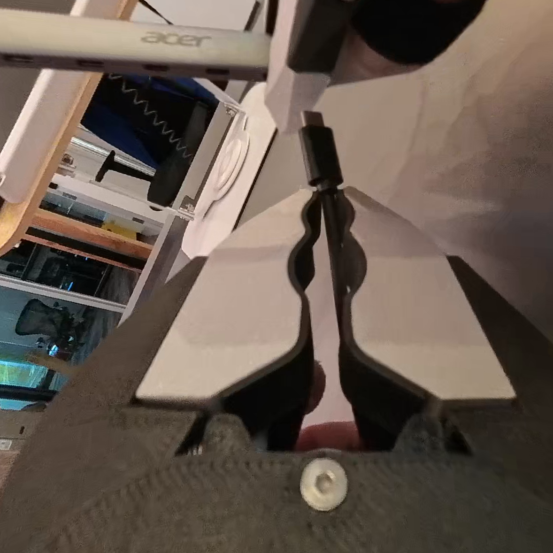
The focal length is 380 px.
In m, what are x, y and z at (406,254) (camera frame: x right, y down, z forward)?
(0.033, -0.006, 0.091)

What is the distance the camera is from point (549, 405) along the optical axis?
60mm

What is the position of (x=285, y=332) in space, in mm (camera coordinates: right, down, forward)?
(2, 10, 77)

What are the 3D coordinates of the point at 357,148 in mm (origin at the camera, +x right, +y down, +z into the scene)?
(51, -81, 221)

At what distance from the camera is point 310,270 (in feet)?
0.348

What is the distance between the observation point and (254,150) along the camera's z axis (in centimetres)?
37.8

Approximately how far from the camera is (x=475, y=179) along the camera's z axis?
0.138 meters

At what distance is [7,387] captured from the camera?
172.1cm

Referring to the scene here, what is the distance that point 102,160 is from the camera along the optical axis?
13.412 ft

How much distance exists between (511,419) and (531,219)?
3.36 inches

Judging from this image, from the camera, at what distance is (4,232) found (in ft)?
1.099

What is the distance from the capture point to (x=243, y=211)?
360 millimetres

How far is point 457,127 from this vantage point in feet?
0.504
